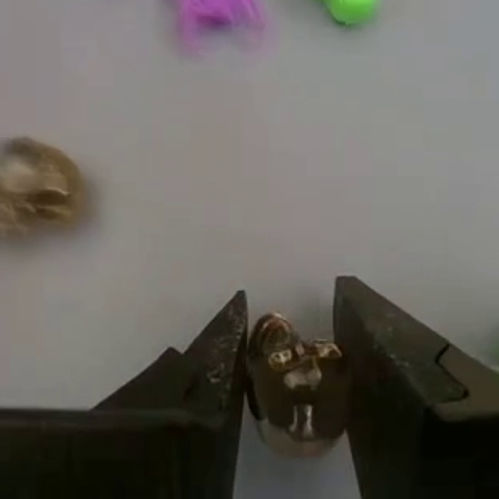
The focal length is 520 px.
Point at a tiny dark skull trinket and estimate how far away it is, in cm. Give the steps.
Pixel: (297, 367)
Opposite edges: (297, 335), (297, 456)
Apparent size = 456 - 335 = 121 px
True size ≈ 2.1 cm
Distance = focal length · true size / apparent size = 520 · 2.1 / 121 = 9.0 cm
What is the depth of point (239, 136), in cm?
13.1
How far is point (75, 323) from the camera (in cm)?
11.4
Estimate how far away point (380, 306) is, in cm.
8.8
